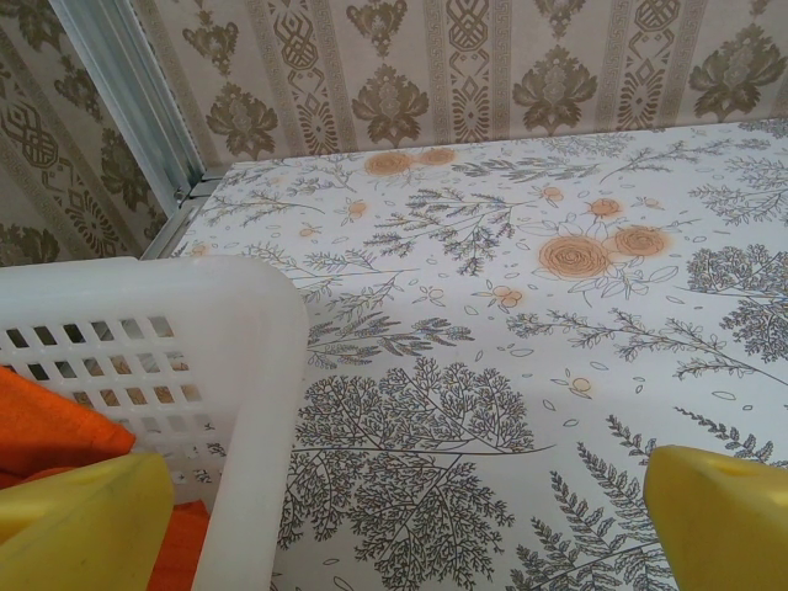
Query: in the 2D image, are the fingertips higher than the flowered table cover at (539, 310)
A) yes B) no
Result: B
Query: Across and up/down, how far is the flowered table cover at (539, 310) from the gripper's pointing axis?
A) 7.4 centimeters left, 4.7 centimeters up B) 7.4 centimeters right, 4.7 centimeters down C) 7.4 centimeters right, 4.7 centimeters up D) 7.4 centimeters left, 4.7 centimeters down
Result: B
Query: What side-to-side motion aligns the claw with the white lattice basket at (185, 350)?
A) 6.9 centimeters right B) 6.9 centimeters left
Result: B
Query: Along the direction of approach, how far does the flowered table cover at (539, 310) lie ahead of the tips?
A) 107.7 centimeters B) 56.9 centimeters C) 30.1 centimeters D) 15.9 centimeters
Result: D
